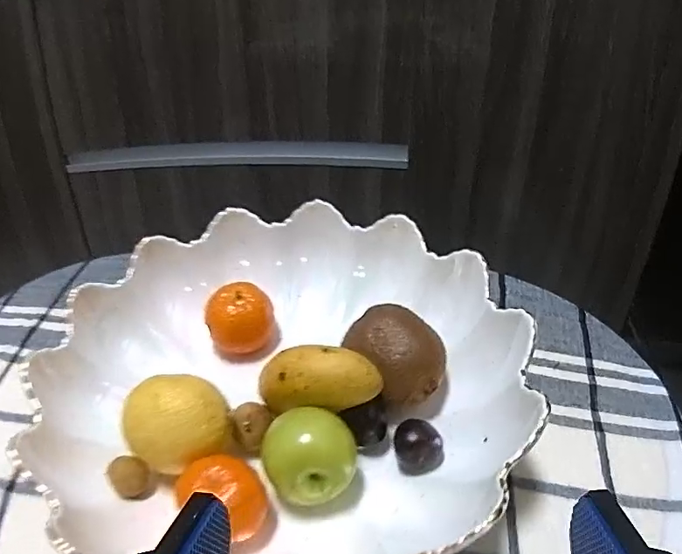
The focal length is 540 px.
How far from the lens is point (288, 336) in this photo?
0.359 metres

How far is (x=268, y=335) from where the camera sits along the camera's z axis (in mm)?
341

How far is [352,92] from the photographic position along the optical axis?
72.4 centimetres

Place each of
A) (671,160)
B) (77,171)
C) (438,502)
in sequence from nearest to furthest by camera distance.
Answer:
(438,502)
(671,160)
(77,171)

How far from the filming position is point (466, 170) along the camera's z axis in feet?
2.513

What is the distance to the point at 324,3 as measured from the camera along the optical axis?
65.1 cm

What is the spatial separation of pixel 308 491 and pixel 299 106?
61.4cm

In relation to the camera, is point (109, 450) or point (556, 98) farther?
point (556, 98)

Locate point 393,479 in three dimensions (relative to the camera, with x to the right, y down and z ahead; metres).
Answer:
(0.027, 0.106, 0.268)

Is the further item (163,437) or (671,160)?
(671,160)

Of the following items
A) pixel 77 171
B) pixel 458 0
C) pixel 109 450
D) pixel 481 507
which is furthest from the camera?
pixel 77 171

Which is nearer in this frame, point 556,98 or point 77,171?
point 556,98

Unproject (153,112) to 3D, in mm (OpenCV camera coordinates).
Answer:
(-290, -259, 771)

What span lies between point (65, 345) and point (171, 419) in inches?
3.91

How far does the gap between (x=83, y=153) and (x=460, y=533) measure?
862mm

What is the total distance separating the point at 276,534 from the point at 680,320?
64.5 centimetres

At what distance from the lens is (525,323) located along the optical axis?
0.271 meters

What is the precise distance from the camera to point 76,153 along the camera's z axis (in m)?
0.824

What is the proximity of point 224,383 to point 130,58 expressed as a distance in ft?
1.996

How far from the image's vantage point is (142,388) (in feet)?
0.855

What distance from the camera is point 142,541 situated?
22.7 centimetres

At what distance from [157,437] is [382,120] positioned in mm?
598

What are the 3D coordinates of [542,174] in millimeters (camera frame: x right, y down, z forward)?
(292, -157, 749)
